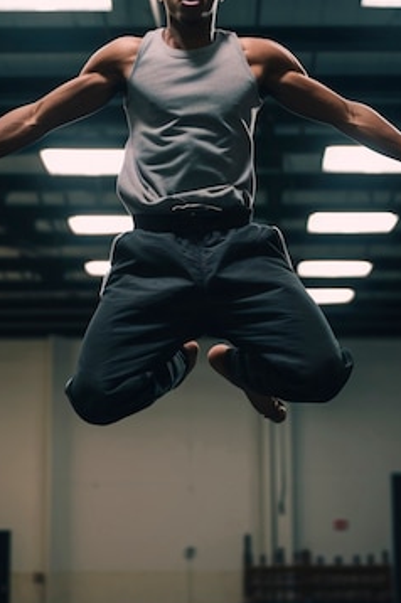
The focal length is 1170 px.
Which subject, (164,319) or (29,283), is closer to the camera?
(164,319)

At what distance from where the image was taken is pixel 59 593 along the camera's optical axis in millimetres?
15214

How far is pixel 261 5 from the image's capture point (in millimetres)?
7330

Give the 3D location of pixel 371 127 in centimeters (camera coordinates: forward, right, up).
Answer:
(305, 45, 46)

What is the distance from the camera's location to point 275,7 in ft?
24.1

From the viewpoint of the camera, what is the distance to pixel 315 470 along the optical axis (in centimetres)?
1564

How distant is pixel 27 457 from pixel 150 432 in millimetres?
1660

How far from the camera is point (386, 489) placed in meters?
15.6

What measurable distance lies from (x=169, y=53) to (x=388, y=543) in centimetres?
1324

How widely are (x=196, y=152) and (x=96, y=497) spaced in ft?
42.5

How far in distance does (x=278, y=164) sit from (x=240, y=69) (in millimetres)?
6801

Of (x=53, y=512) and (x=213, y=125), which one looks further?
(x=53, y=512)

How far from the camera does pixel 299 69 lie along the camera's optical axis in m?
3.11

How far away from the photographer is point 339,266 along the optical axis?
12.6 m

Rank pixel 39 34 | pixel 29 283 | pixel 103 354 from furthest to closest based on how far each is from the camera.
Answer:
pixel 29 283
pixel 39 34
pixel 103 354

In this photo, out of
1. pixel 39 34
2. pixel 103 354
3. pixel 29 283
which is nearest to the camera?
pixel 103 354

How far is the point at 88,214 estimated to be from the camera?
420 inches

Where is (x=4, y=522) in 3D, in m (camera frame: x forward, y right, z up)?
(15.39, -2.56, -2.88)

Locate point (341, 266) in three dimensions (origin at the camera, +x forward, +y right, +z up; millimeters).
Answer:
(12647, 1517, 373)

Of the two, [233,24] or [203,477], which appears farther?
[203,477]

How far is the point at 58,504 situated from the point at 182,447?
1.79 meters

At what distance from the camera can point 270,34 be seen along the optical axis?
25.0ft

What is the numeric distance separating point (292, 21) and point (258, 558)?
9.36m
